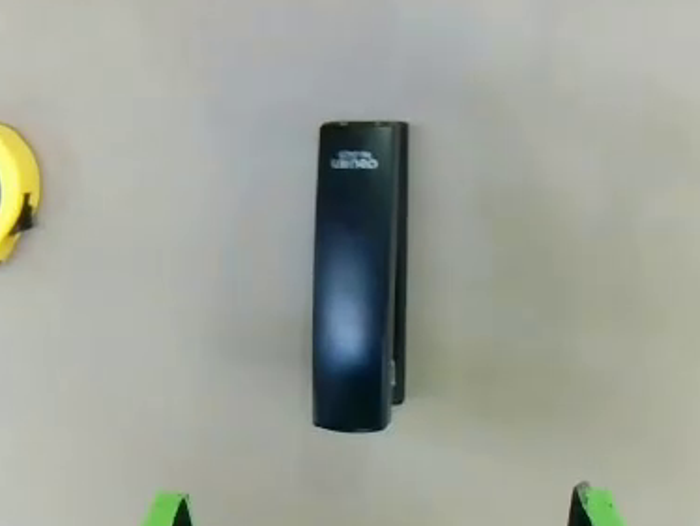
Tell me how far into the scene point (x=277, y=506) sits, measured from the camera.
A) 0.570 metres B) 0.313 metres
B
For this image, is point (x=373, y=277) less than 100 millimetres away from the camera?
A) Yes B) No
B
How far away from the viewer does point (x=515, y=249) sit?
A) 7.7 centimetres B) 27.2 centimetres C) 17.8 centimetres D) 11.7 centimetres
B
